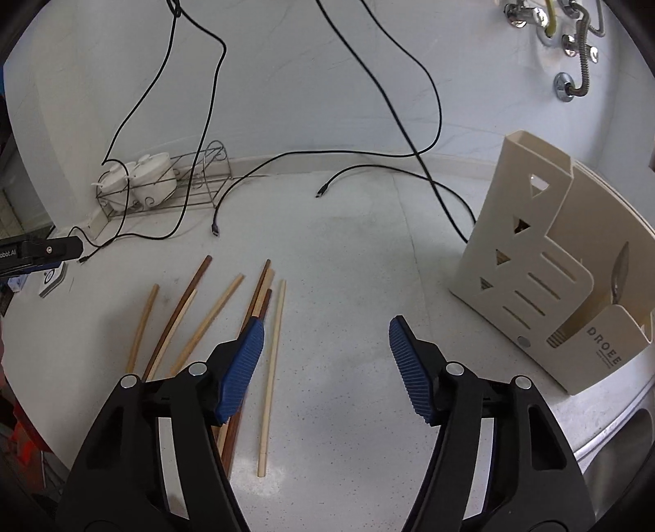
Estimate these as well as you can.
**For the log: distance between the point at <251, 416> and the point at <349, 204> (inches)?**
Approx. 11.6 inches

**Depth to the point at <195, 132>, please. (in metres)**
Approx. 0.378 metres

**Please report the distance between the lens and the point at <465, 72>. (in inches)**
Approx. 10.5 inches

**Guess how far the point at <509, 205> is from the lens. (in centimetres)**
Approx. 14.4 centimetres

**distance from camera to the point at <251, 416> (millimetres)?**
Approx. 172 millimetres

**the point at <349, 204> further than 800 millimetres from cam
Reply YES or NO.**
NO

